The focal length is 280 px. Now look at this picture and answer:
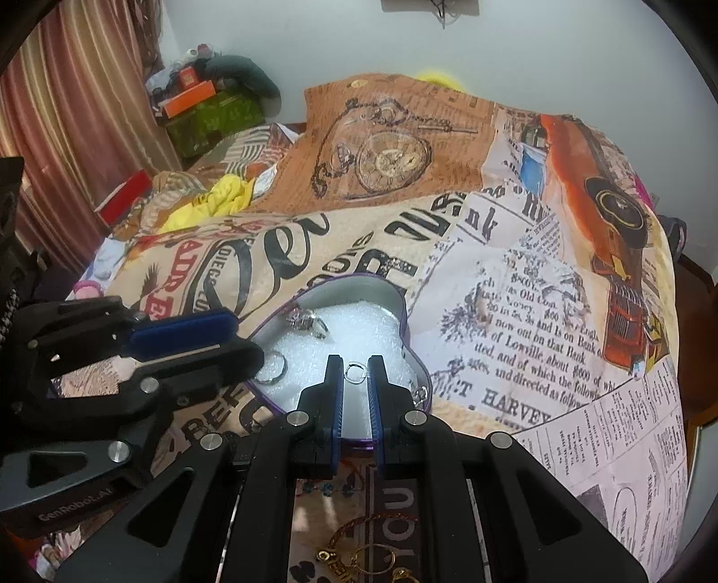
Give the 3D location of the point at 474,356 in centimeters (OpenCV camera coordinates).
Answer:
(7.5, 3.7, 15.4)

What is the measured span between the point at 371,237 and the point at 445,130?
320mm

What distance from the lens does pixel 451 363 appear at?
6.08 inches

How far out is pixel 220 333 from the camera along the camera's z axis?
12.1 centimetres

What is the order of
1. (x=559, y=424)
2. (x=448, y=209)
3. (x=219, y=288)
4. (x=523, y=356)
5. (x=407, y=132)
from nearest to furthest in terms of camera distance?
1. (x=559, y=424)
2. (x=523, y=356)
3. (x=219, y=288)
4. (x=448, y=209)
5. (x=407, y=132)

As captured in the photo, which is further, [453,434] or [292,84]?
[292,84]

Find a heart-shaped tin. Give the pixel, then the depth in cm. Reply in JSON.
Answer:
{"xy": [400, 310], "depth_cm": 15.5}

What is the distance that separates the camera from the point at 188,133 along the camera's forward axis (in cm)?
115.2

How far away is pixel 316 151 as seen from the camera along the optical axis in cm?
46.7

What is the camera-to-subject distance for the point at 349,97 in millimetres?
427

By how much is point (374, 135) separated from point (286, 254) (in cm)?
31.1

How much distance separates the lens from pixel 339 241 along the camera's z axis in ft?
0.82

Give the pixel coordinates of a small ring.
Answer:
[355, 372]

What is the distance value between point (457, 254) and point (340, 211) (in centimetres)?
13.7

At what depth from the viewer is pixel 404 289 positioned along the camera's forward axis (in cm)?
19.0

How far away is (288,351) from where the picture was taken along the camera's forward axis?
0.15 metres

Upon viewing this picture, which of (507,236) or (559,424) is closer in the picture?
(559,424)

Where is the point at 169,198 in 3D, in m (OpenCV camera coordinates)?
(-0.563, -0.306, 0.689)

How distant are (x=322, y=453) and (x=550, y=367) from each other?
15.1 centimetres
